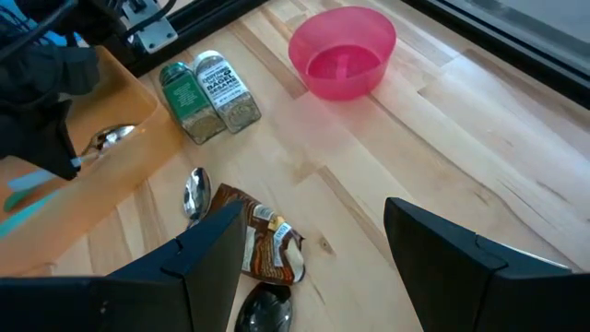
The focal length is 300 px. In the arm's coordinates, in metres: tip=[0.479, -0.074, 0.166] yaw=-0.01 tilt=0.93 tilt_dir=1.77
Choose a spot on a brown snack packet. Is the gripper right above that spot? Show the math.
Brown snack packet: pixel (263, 244)
Where the gripper would land: (360, 288)
Offset right in the image ≈ -0.076 m
Offset up in the image ≈ 0.033 m
Image right, in the arm's axes = (cos(yaw), sin(yaw)) = (cos(-0.01), sin(-0.01)) = (1.000, -0.010)
Image up, in the arm's axes = (-sin(yaw), cos(yaw)) = (0.010, 1.000)
Move = offset right × image right + offset up × image up = -0.076 × (1.000, -0.010) + 0.033 × (0.010, 1.000) = (-0.076, 0.034) m
Goal = tip + move = (0.479, -0.074) + (-0.076, 0.034) = (0.403, -0.040) m
Distance to move = √((-0.076)² + 0.034²) = 0.083 m
Lined up (within 0.02 m)? 0.083 ≥ 0.02, so no
